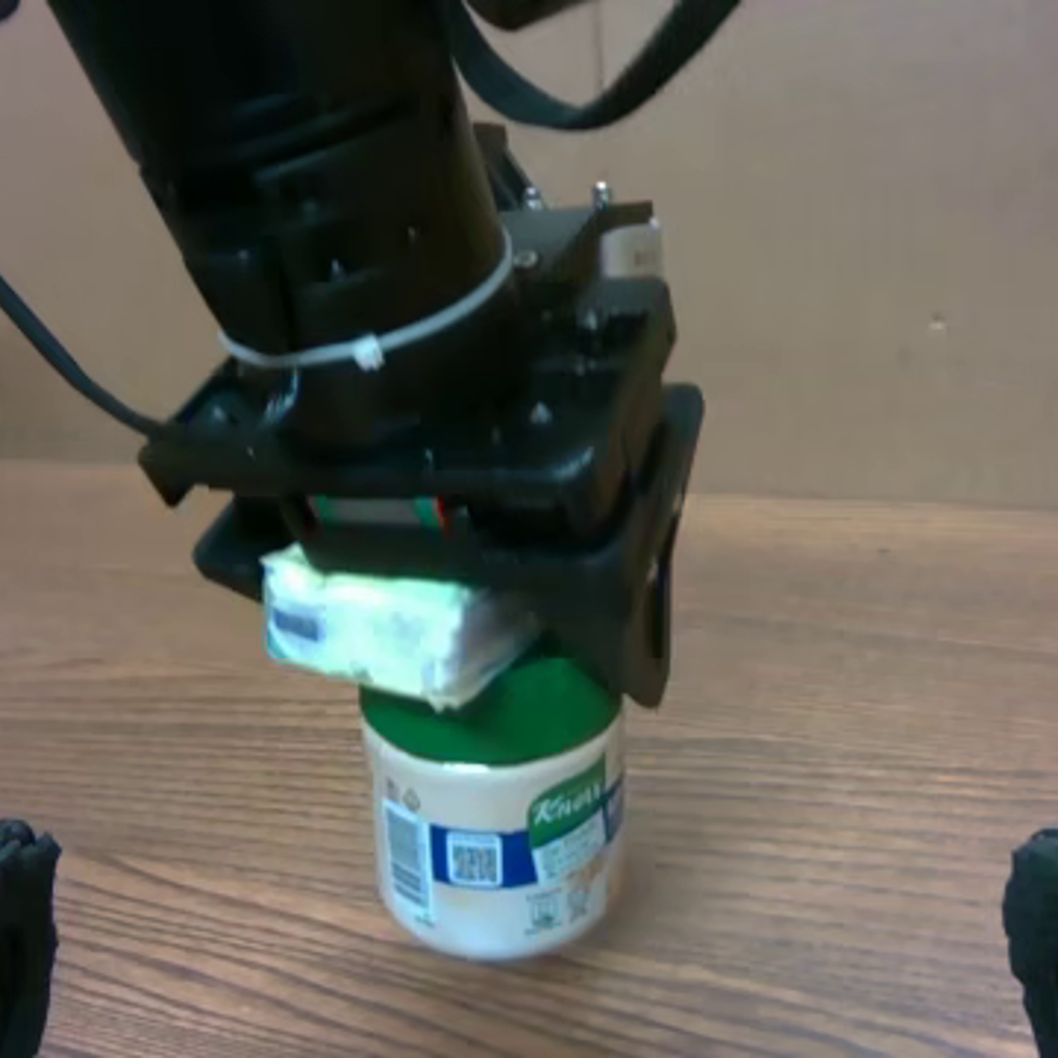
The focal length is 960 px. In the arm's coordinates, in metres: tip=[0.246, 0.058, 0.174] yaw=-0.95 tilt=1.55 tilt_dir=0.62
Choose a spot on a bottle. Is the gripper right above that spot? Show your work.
Bottle: pixel (498, 792)
Where the gripper would land: below the image
Error right in the image: about -0.019 m
Error up in the image: about 0.096 m
Image right, in the arm's axes = (cos(yaw), sin(yaw)) = (cos(-0.95), sin(-0.95)) = (0.582, -0.813)
Image up, in the arm's axes = (-sin(yaw), cos(yaw)) = (0.813, 0.582)
Move = error right * image right + error up * image up = -0.019 * (0.582, -0.813) + 0.096 * (0.813, 0.582) = (0.067, 0.071) m
Target = tip + move = (0.246, 0.058) + (0.067, 0.071) = (0.313, 0.129) m
Length of the move = sqrt(0.067^2 + 0.071^2) = 0.098 m
Lined up (within 0.02 m)? 0.098 >= 0.02, so no
